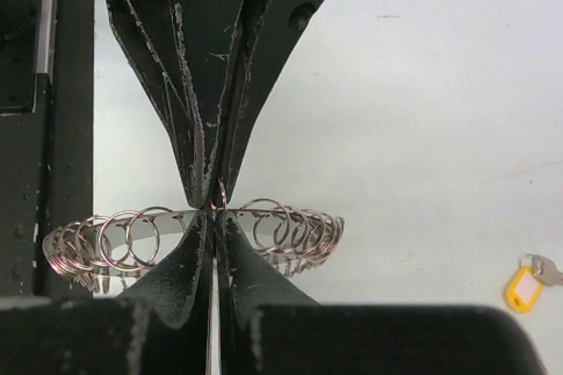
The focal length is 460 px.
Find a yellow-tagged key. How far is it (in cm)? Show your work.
Pixel: (524, 288)
Endpoints: (511, 281), (538, 299)
Apparent span = √((538 - 511)² + (299 - 281)²) = 32 px
Physical span ≈ 2.5 cm
Distance = focal length × physical span / apparent span = 460 × 2.5 / 32 = 35.9 cm
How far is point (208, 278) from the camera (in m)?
0.093
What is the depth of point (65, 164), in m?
0.378
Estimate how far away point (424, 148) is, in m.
0.422
